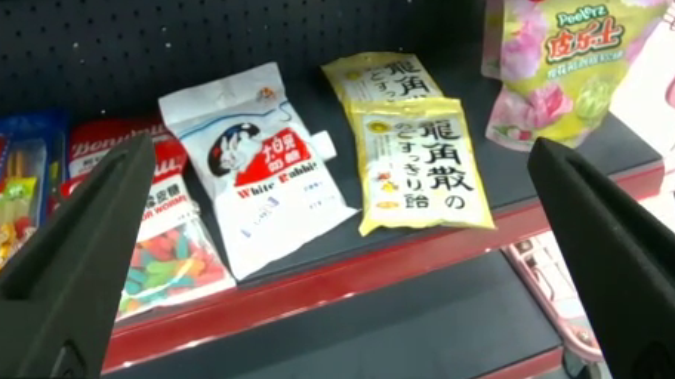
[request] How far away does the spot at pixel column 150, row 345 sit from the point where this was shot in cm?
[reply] 43.1 cm
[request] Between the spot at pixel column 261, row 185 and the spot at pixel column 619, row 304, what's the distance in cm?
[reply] 40.6 cm
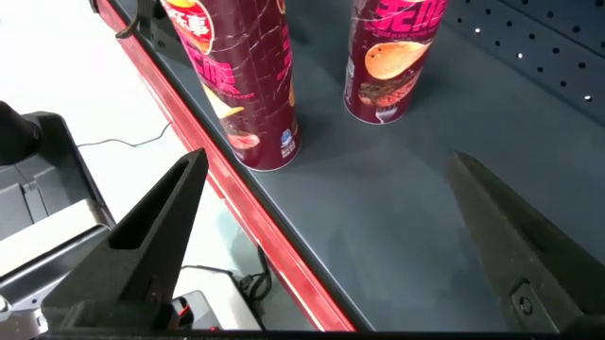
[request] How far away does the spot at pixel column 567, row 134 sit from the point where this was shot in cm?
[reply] 28.6 cm
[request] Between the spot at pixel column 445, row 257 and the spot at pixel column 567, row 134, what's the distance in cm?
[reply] 17.5 cm
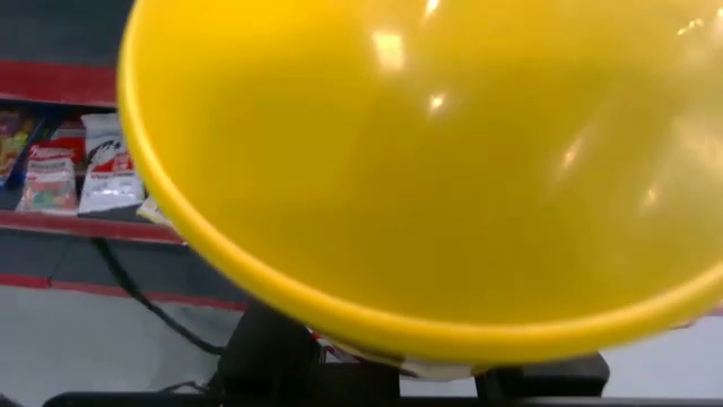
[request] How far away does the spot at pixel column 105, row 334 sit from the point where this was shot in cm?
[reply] 109.8 cm
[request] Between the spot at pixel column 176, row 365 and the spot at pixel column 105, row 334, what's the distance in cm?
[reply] 24.5 cm
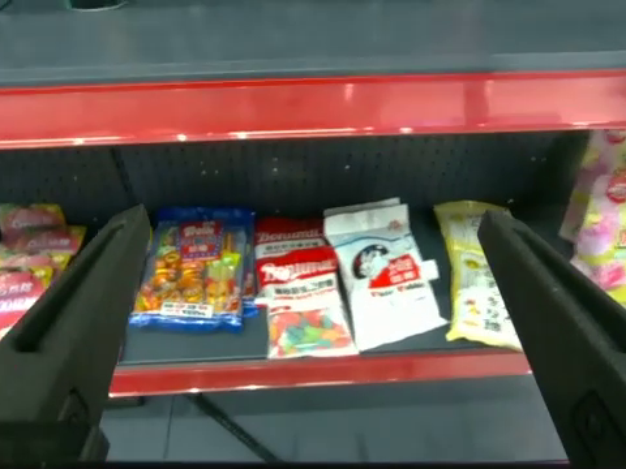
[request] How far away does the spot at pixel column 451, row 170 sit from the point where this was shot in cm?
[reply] 75.1 cm
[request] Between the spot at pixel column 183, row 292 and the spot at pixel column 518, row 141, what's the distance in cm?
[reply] 58.7 cm
